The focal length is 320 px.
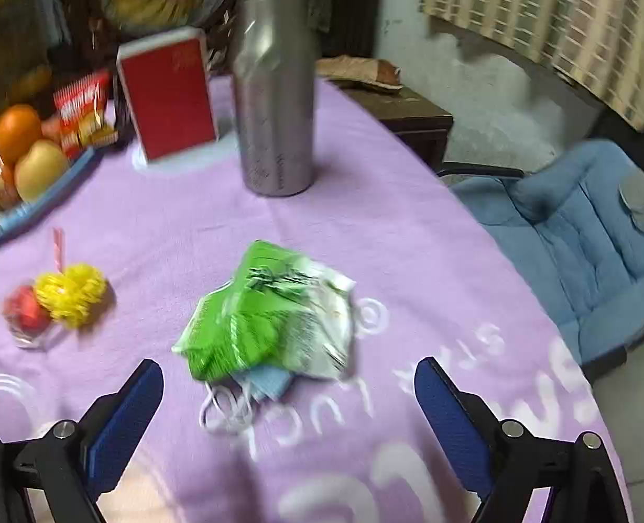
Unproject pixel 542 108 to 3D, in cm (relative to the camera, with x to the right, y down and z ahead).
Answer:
(67.3, -45.9, 72.4)

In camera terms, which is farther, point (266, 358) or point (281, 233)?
point (281, 233)

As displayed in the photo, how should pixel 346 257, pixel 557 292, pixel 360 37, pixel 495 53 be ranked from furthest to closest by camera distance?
pixel 360 37 > pixel 495 53 > pixel 557 292 > pixel 346 257

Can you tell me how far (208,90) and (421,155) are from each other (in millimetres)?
1060

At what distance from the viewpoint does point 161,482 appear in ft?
0.440

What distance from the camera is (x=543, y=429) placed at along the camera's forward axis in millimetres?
156

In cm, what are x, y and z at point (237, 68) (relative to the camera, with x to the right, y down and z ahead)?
(-6.3, -15.2, 21.5)

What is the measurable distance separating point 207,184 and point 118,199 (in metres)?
0.103

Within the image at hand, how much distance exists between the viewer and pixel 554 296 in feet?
1.883

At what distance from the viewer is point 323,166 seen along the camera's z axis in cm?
32.8

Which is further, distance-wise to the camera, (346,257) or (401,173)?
(401,173)

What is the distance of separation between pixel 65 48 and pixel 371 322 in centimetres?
408.7

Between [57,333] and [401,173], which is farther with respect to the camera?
[401,173]

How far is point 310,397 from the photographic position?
178 millimetres

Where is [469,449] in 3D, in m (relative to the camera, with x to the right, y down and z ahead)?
(0.041, 0.050, 0.070)

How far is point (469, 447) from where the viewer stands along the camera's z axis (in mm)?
71

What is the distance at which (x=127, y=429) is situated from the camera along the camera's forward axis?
7.2 cm

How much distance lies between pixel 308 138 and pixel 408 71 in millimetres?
1312

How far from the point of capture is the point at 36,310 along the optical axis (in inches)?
6.68

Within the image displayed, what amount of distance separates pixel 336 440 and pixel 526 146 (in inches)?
41.53

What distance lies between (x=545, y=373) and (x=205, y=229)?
294 mm

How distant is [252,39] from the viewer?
0.652 feet

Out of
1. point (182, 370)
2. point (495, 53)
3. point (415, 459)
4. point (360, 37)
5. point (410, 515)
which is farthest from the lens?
point (360, 37)
